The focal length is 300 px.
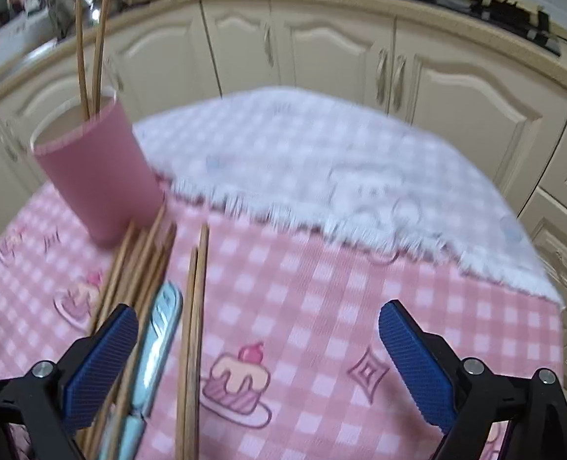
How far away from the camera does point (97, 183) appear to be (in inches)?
7.32

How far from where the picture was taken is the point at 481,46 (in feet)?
1.295

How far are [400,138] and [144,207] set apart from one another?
9.91 inches

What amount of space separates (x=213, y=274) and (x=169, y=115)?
0.257 metres

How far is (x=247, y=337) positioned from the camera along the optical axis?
0.180 m

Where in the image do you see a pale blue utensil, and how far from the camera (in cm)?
(155,345), 17.4 cm

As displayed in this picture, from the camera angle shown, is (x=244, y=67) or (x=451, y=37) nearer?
(x=451, y=37)

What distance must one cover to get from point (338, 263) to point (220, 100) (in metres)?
0.274

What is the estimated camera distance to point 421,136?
0.934 feet

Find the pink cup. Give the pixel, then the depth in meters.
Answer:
[100, 173], 0.183 meters

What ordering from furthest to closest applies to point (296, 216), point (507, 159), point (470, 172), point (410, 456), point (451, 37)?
point (507, 159), point (451, 37), point (470, 172), point (296, 216), point (410, 456)

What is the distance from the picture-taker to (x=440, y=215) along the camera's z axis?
0.221 m

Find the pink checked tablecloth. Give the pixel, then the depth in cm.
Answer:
[355,311], 18.5 cm

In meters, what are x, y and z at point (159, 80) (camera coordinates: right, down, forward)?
(-0.468, -0.575, 0.997)

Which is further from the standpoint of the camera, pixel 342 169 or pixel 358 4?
pixel 358 4

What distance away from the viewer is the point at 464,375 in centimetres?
6.7

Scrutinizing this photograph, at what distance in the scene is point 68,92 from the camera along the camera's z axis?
2.495 feet

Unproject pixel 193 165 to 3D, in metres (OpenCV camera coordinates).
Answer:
(-0.087, -0.062, 0.281)

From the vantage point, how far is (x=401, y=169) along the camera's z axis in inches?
10.06

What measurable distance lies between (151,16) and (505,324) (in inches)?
47.91
